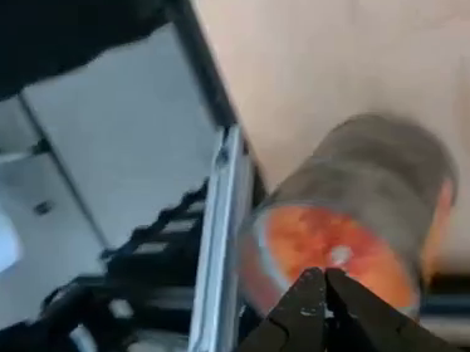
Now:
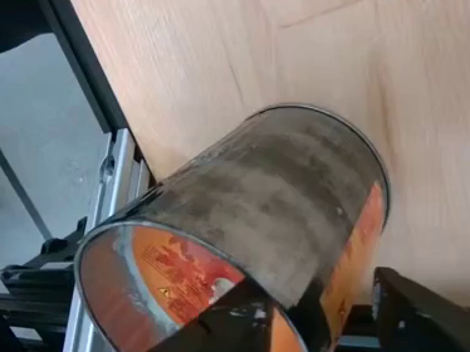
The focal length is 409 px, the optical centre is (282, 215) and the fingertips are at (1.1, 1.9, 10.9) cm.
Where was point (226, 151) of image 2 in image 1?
[340, 150]
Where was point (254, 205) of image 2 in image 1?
[371, 190]
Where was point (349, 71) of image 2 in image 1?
[440, 79]
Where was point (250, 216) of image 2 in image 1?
[371, 198]
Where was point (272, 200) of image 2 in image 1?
[381, 187]
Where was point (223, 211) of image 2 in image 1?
[353, 194]
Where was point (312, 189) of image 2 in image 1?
[406, 179]
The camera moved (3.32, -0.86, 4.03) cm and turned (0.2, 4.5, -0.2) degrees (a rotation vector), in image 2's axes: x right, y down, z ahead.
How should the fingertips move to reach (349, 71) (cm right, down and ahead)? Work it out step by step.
Same point in image 1: (440, 79)
Lens distortion: small
Without the rotation = (440, 79) rotated by (-0.2, -4.5, 0.2) degrees = (404, 85)
Shift in x = 404 - 349 = 55 px
Pixels from centre = 404 - 282 = 122 px
Depth = (focal length * move right - pixels from centre * move ahead) / shift = (409 * 3.32 - 122 * 4.03) / 55 = (1357.88 - 491.66) / 55 = 866.22 / 55 = 15.7 cm
Right of the camera = (x - centre x) * depth / focal length = (349 - 282) * 15.7 / 409 = 2.6 cm
Down from the camera = (y - centre y) * depth / focal length = (71 - 215) * 15.7 / 409 = -5.5 cm
Offset = (right, down, depth) - fingertips = (2.6, -5.5, 15.7) - (1.1, 1.9, 10.9) = (1.5, -7.4, 4.8) cm
Would the fingertips close on that exact spot? no
